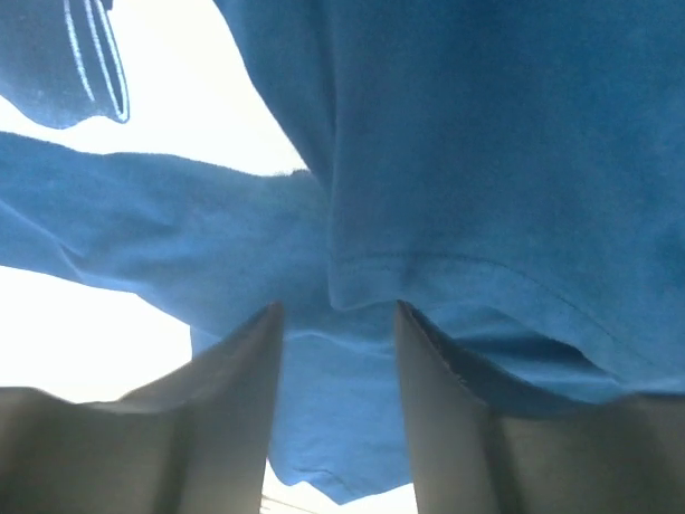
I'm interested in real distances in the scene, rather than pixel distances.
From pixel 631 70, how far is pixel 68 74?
176 mm

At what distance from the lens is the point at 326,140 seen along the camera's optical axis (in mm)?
142

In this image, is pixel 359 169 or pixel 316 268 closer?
pixel 359 169

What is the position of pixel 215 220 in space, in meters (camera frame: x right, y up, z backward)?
(-0.052, 0.015, -0.177)

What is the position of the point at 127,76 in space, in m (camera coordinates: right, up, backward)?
(-0.073, 0.062, -0.149)

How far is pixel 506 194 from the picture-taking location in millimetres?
133

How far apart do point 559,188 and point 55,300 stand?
10.76 inches

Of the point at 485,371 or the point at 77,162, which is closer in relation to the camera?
the point at 485,371

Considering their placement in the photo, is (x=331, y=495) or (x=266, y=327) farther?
(x=331, y=495)

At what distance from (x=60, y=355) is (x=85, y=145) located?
20.1 cm

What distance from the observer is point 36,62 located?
0.154 m

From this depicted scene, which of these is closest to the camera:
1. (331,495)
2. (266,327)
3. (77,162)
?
(266,327)

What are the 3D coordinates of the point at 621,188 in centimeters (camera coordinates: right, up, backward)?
(8.0, 2.0, -12.5)

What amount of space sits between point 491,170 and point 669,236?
0.056 m

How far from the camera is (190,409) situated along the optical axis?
62 millimetres

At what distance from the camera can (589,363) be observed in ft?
0.548

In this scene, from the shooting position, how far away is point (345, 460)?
10.77 inches

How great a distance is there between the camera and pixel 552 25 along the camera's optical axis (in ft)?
0.347

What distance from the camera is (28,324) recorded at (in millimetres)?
287

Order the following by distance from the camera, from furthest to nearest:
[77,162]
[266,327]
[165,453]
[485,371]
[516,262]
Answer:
1. [77,162]
2. [516,262]
3. [266,327]
4. [485,371]
5. [165,453]

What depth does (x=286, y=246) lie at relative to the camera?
0.583 feet

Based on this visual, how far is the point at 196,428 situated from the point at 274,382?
0.070 metres

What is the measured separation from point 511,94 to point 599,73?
0.068 feet
